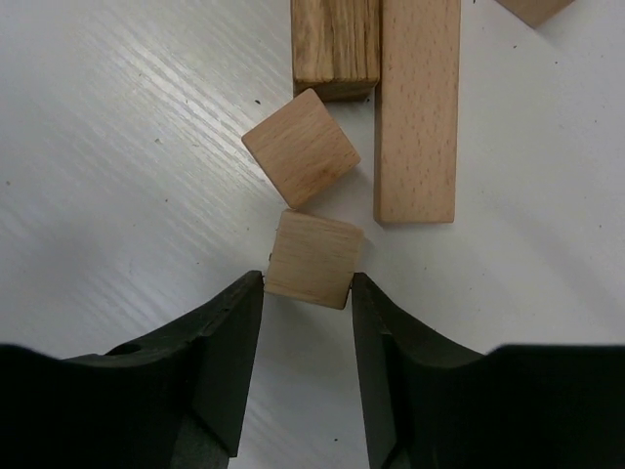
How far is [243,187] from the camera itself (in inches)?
6.22

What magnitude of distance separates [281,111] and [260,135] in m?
0.011

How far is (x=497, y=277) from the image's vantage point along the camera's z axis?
0.553ft

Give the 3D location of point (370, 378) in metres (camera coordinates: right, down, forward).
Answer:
(0.012, 0.035, 0.090)

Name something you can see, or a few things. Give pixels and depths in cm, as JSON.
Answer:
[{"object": "small cube", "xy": [312, 256], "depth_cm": 13.4}, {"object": "long pale block", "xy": [416, 107], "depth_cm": 14.6}, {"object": "dark striped block", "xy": [335, 44], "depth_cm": 12.8}]

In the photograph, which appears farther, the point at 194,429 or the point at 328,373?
the point at 328,373

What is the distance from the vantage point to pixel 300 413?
169mm

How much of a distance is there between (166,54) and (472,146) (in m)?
0.131

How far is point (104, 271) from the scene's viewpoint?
15.7 centimetres

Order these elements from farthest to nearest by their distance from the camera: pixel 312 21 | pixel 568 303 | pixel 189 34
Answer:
1. pixel 568 303
2. pixel 189 34
3. pixel 312 21

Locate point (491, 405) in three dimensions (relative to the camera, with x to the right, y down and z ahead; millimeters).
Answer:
(16, 16, 35)

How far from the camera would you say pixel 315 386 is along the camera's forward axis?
16.8cm

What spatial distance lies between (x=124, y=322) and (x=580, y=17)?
0.761ft

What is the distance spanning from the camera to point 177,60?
0.498ft

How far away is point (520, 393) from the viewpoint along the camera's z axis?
3.1cm

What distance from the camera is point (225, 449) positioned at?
9.3cm

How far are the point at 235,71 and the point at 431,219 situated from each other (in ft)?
0.320

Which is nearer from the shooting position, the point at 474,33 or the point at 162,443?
the point at 162,443
